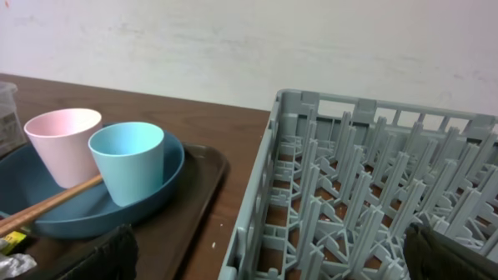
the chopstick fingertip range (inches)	10
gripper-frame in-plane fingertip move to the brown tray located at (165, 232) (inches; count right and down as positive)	-4, 5
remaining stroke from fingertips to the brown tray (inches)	6
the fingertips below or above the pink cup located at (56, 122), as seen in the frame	below
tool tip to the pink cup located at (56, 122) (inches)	14
